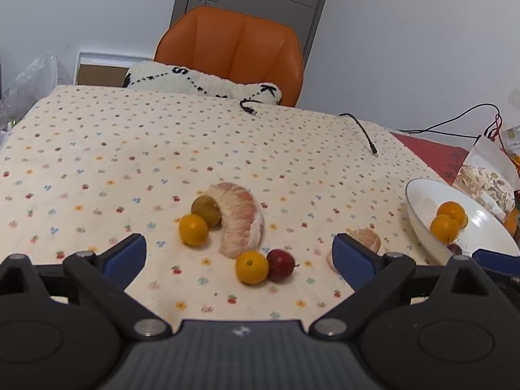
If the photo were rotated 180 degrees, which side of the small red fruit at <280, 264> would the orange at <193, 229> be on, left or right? Right.
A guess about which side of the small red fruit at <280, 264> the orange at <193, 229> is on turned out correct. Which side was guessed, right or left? Left.
